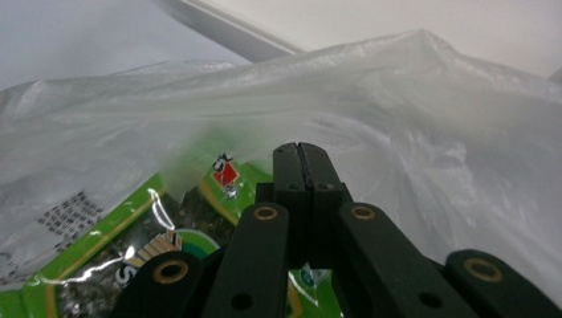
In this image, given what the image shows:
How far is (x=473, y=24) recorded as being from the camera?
17.2 cm

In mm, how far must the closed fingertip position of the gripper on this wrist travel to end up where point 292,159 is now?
18

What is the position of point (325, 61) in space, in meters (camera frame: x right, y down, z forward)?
(0.028, -0.061, 0.181)

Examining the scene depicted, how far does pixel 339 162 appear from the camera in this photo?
0.149 meters

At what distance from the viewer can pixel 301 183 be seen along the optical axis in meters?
0.081

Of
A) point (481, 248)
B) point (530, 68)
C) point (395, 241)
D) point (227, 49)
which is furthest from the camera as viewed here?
point (227, 49)

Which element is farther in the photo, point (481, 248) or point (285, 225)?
point (481, 248)

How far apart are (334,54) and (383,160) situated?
0.258 feet

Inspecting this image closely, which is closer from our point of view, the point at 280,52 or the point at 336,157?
the point at 336,157

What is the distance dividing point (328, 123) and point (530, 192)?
0.101 meters

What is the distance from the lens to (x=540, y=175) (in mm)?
134

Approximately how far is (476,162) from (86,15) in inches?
12.30

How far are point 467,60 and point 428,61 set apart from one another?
2.0cm

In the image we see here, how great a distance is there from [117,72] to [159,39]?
0.040 metres

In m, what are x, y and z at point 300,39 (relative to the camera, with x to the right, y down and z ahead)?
(0.013, -0.080, 0.193)

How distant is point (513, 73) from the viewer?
0.155 meters

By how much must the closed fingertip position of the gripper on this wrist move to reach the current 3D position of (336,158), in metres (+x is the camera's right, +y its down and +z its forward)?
(0.020, -0.007, 0.039)

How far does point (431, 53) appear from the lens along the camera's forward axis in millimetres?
171

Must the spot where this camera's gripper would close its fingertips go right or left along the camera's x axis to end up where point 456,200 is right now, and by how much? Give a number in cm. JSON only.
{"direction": "right", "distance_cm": 6.9}

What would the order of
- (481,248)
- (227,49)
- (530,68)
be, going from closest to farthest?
(481,248) < (530,68) < (227,49)

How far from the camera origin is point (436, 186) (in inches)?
5.17

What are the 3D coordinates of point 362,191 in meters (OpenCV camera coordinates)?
(0.039, 0.016, 0.138)

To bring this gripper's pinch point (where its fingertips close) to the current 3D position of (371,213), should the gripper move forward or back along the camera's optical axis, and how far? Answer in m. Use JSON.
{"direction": "back", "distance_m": 0.040}

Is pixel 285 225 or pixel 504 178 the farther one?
pixel 504 178

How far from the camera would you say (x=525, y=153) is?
0.456ft

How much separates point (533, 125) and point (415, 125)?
55 mm

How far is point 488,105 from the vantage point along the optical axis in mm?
153
